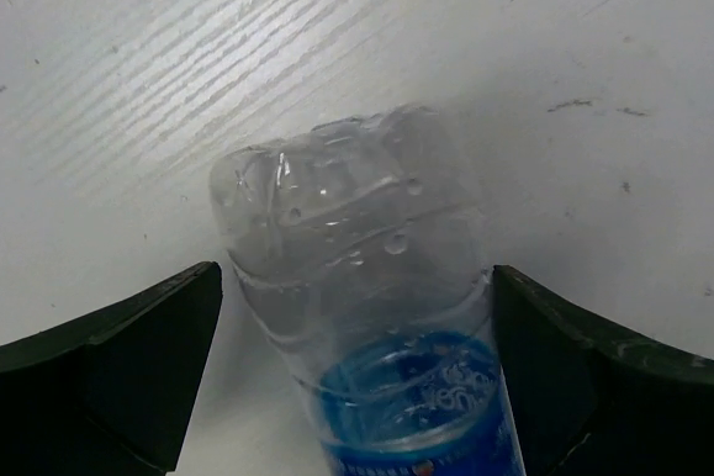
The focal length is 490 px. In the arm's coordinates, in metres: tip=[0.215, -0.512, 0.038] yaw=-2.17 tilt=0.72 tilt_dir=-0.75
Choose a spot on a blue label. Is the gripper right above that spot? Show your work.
Blue label: pixel (458, 466)
Spot straight below the gripper: (353, 276)
Gap right in the image ≈ 0.023 m
Gap up in the image ≈ -0.039 m
Image right, in the arm's axes = (cos(yaw), sin(yaw)) = (cos(-2.17), sin(-2.17)) = (-0.564, -0.826)
Image up, in the arm's axes = (-sin(yaw), cos(yaw)) = (0.826, -0.564)
Move = gap right · image right + gap up · image up = 0.023 · (-0.564, -0.826) + (-0.039) · (0.826, -0.564) = (-0.045, 0.003) m
Target = tip + move = (0.215, -0.512) + (-0.045, 0.003) = (0.170, -0.509) m
Length of the move = √((-0.045)² + 0.003²) = 0.045 m
Lined up (within 0.02 m)? 0.045 ≥ 0.02, so no
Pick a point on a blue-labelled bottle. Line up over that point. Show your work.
Blue-labelled bottle: pixel (348, 220)
Spot straight below the gripper: (353, 276)
Gap right in the image ≈ -0.002 m
Gap up in the image ≈ 0.017 m
Image right, in the arm's axes = (cos(yaw), sin(yaw)) = (cos(-2.17), sin(-2.17)) = (-0.564, -0.826)
Image up, in the arm's axes = (-sin(yaw), cos(yaw)) = (0.826, -0.564)
Move = gap right · image right + gap up · image up = -0.002 · (-0.564, -0.826) + 0.017 · (0.826, -0.564) = (0.015, -0.008) m
Target = tip + move = (0.215, -0.512) + (0.015, -0.008) = (0.230, -0.520) m
Length of the move = √(0.015² + (-0.008)²) = 0.017 m
Lined up to begin with (within 0.02 m)? 0.017 < 0.02, so yes
